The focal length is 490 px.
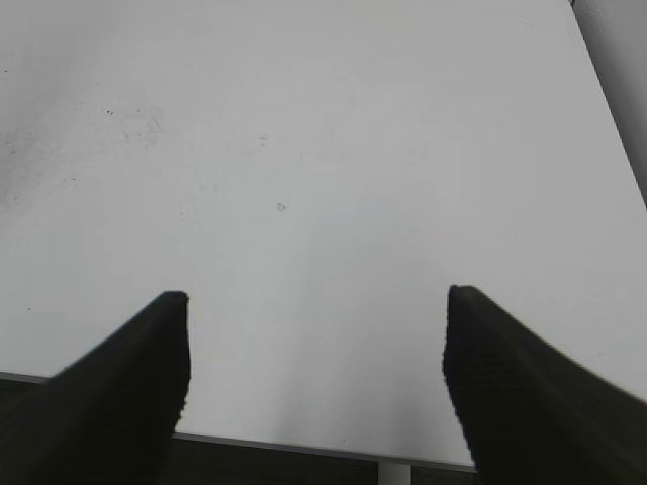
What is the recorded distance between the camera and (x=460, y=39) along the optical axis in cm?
55.0

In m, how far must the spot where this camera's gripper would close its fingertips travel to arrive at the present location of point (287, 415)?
0.213

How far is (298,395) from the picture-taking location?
318 millimetres

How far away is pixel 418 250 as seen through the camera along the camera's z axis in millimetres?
387

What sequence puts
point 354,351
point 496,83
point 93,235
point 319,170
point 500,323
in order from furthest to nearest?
point 496,83 > point 319,170 > point 93,235 > point 354,351 > point 500,323

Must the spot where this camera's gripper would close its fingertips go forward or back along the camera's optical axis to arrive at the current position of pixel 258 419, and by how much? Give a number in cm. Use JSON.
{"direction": "forward", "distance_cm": 18.7}

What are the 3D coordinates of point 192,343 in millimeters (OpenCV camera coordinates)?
(-89, 80, 333)

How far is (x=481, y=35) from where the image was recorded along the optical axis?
21.95 inches

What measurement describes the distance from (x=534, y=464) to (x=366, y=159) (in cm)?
37.4

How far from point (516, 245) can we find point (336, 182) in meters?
0.154

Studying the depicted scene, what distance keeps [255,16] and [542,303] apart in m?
0.420

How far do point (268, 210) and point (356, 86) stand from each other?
17.6 cm

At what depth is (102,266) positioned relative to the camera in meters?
0.363

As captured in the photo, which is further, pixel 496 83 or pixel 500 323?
pixel 496 83

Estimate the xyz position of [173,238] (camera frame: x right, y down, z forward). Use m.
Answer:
(-0.117, 0.012, 0.380)

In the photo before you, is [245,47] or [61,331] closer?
[61,331]

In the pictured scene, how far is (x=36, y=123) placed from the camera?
44.3 cm

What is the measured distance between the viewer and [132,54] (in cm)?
50.7

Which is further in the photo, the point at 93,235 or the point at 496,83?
the point at 496,83

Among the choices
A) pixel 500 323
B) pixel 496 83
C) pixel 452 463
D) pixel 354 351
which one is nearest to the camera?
pixel 500 323

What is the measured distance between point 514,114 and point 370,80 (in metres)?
0.144

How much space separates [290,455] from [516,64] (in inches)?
17.48

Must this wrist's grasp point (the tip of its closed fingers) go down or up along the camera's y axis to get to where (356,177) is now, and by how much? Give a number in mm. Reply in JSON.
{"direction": "up", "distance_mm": 65}

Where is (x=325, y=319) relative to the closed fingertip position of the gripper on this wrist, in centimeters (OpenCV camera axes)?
(0.1, 4.2, 22.7)

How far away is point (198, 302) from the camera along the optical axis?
0.350m

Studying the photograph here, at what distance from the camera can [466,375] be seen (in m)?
0.107

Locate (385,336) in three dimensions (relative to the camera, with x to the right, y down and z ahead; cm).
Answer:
(4.1, 7.8, 34.4)
